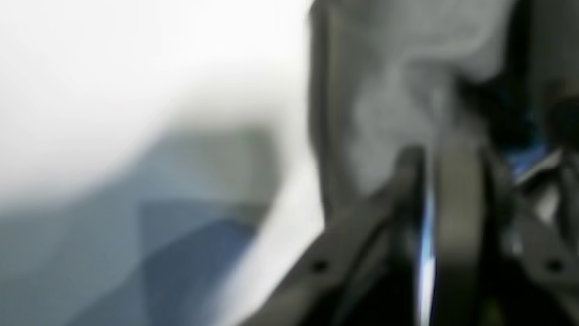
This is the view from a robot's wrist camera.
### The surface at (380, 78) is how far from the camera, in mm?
177 millimeters

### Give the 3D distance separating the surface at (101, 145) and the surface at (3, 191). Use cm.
2.3 centimeters

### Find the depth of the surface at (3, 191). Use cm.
15.3 centimeters

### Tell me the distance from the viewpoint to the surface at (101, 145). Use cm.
16.2 centimeters

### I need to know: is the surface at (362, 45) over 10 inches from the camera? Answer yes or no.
No

